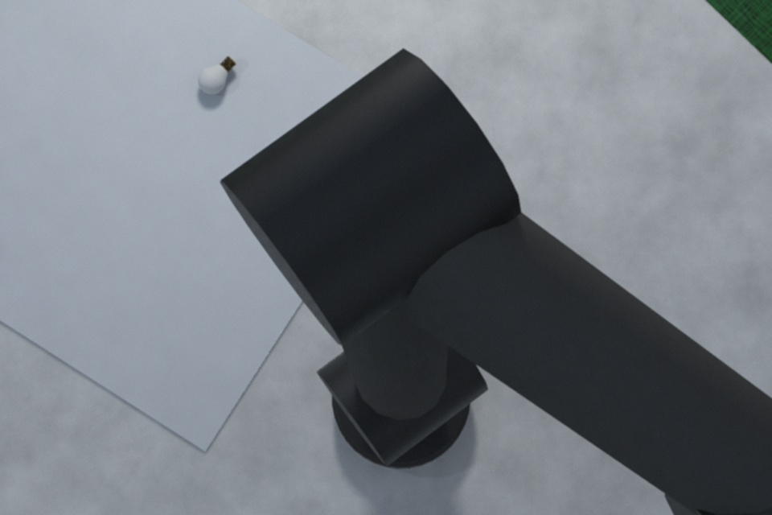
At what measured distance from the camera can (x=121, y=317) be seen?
4.693 ft

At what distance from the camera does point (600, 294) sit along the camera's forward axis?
2.410 feet

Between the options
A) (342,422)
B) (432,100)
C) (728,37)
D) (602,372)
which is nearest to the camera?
(432,100)

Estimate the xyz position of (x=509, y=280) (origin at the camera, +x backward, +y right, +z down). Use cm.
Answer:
(-70.8, 5.5, 1.0)

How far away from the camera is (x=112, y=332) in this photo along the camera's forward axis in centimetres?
142.8

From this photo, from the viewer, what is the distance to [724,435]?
761mm

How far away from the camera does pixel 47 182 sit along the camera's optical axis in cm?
145.3

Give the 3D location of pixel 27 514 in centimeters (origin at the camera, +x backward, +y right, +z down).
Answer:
(-140.1, -31.6, 22.7)

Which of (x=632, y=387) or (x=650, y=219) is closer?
(x=632, y=387)

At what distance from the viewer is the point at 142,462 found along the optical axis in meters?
1.410

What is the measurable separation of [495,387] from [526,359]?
2.295 feet

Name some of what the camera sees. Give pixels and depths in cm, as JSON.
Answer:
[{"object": "bulb", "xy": [215, 76], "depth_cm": 144.6}]

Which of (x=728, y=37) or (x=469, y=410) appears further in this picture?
(x=728, y=37)

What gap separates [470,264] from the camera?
699 mm

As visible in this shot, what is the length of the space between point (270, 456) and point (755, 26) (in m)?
1.314

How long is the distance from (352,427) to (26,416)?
11.57 inches

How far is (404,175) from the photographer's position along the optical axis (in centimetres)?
67.1

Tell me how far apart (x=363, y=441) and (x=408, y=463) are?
4.4 centimetres
